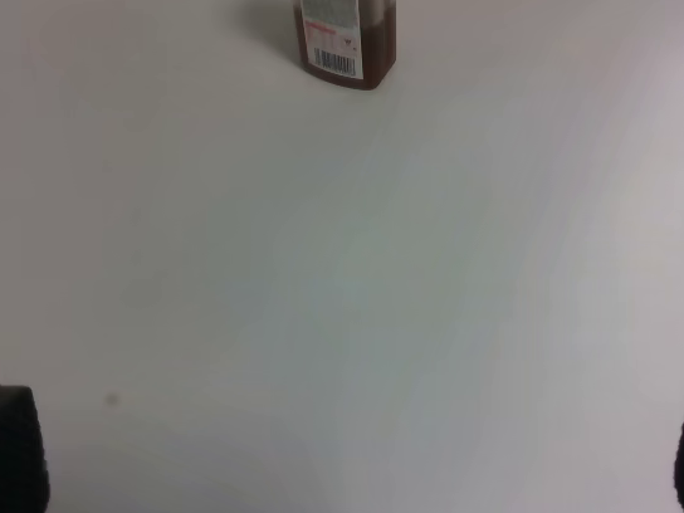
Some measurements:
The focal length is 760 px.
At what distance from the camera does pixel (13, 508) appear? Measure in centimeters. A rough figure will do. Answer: 11 cm, roughly.
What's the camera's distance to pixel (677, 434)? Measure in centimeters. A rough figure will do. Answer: Pixel (677, 434) sits about 31 cm away.
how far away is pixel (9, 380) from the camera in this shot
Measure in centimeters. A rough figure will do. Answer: That's 33 cm.
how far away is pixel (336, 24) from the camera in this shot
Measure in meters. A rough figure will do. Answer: It's roughly 0.41 m from the lens.
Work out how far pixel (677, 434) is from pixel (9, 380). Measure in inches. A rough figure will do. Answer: Around 11 in.
